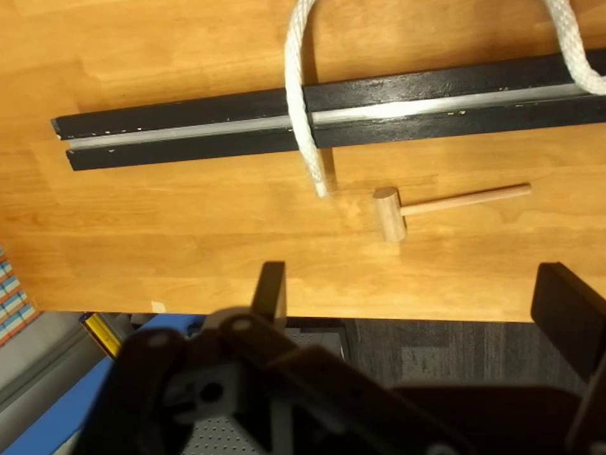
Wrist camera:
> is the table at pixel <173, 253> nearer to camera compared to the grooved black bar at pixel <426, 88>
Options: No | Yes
No
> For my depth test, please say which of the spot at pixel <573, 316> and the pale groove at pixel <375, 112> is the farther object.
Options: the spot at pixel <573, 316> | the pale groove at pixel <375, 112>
the pale groove at pixel <375, 112>
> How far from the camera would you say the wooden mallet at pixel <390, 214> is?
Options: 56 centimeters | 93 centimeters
56 centimeters
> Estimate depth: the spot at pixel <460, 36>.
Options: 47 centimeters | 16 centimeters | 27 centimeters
47 centimeters
